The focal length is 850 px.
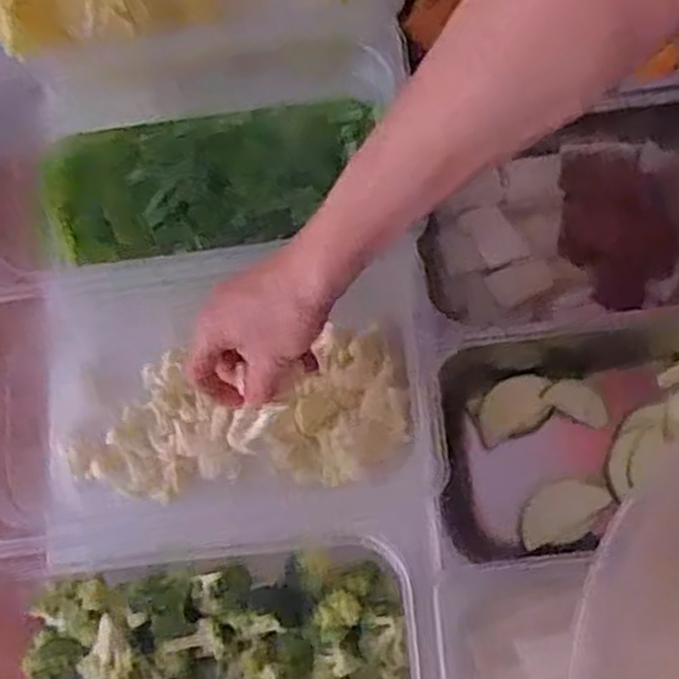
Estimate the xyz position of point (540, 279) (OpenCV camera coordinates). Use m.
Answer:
(0.149, -0.044, 0.624)

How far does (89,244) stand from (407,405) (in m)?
0.282

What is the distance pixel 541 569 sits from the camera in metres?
0.522

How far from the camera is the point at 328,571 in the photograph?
594 millimetres

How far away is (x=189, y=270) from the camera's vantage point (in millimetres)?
614

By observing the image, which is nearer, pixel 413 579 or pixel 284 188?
pixel 413 579

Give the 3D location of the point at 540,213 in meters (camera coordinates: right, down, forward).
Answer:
(0.154, -0.096, 0.648)

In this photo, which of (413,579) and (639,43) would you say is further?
(413,579)

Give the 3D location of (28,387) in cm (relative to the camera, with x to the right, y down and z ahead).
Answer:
(-25.0, 3.9, 69.8)

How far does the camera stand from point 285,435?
24.87 inches

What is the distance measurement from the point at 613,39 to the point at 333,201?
0.531ft

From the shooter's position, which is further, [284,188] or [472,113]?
[284,188]

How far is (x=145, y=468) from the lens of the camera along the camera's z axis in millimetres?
645

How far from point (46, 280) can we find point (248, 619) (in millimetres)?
275

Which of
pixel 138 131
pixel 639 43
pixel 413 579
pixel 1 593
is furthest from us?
pixel 138 131

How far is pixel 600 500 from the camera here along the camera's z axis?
59.6cm

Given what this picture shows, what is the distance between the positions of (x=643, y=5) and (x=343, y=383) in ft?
1.115

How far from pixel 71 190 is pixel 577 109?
1.386 ft

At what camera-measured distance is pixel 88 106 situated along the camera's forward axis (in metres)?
0.678

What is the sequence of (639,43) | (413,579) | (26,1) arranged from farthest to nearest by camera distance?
(26,1) → (413,579) → (639,43)

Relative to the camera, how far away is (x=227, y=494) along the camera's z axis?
2.034ft

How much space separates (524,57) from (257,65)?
0.326 meters

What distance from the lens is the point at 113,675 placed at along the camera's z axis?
0.574 meters
